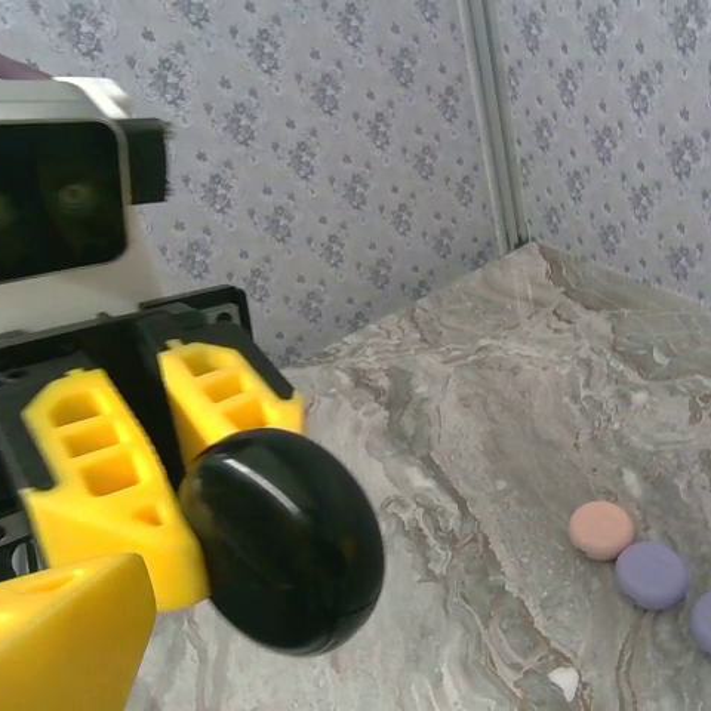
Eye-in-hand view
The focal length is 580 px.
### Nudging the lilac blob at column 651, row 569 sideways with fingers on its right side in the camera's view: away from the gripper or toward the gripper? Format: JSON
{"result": "toward the gripper"}

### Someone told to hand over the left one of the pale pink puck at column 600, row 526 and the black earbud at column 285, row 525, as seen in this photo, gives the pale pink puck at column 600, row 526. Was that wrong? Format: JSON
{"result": "yes"}

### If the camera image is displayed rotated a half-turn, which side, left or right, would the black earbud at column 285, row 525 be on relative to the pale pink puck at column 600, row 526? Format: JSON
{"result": "right"}

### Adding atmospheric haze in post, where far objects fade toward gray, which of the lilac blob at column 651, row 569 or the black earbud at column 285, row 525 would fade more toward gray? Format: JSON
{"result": "the lilac blob"}

